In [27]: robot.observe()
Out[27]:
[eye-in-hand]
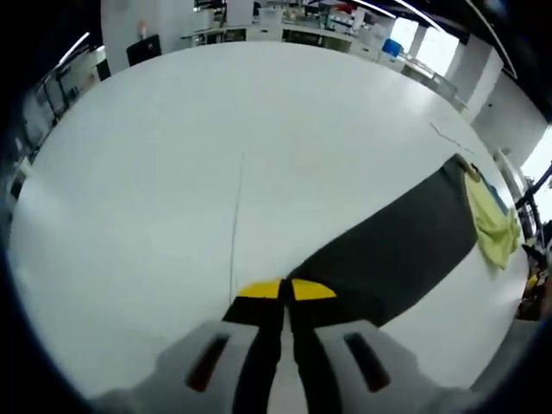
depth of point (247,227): 14.9 centimeters
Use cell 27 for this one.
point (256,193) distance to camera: 16.7 centimeters
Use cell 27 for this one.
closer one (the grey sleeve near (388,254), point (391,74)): the grey sleeve near (388,254)
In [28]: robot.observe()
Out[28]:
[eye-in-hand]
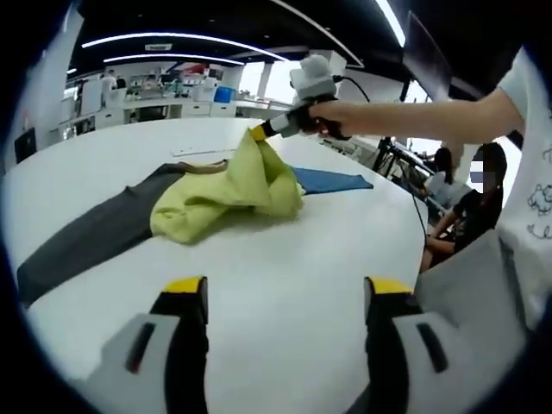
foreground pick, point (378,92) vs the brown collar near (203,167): the brown collar near (203,167)
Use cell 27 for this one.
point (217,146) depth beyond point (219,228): 4.9 centimeters
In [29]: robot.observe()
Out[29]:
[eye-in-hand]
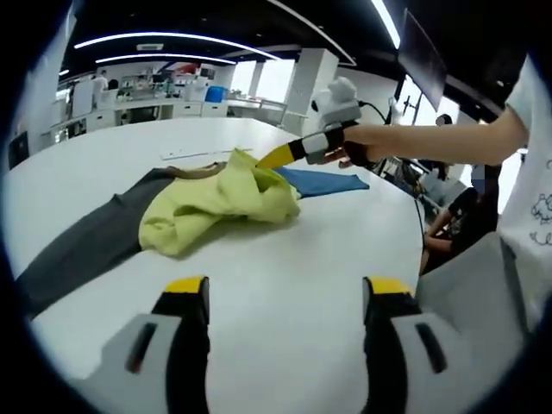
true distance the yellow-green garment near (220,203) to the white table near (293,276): 13.3 centimeters
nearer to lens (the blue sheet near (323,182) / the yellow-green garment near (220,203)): the yellow-green garment
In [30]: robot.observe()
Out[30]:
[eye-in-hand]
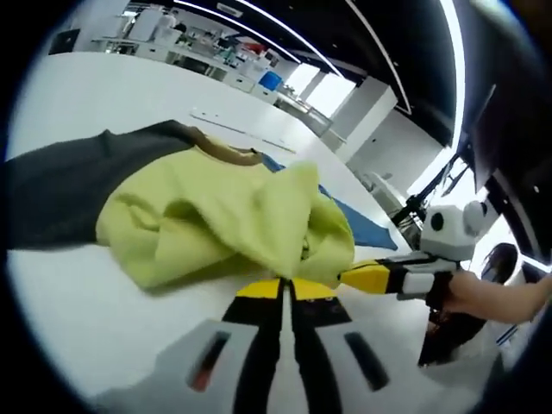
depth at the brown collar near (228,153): 24.9 centimeters
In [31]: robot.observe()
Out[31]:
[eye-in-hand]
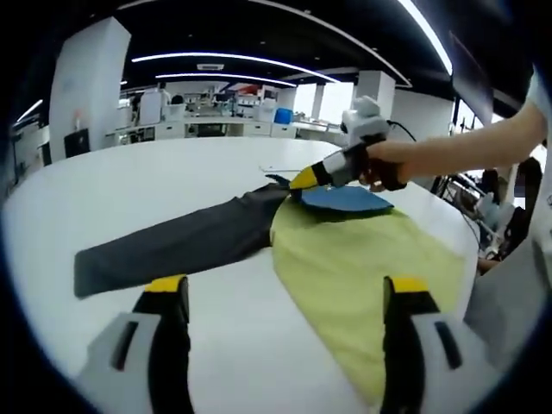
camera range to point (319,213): 34.5 centimeters
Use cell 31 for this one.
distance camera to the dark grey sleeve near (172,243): 21.6 centimeters
